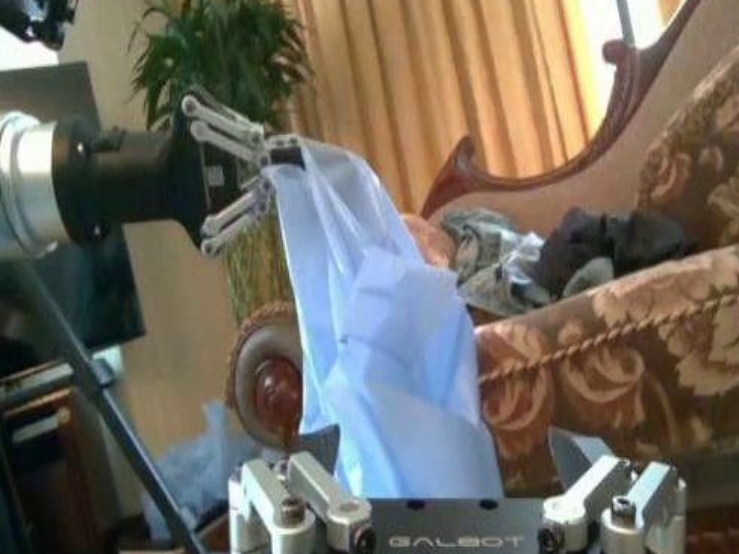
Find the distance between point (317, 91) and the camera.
Approx. 2.826 m.
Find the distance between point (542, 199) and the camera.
Approx. 1.740 m.
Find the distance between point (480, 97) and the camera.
Approx. 2.473 m.
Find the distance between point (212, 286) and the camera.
Approx. 2.946 m.
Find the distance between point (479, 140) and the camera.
Approx. 2.494 m.
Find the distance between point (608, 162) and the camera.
Approx. 1.651 m.
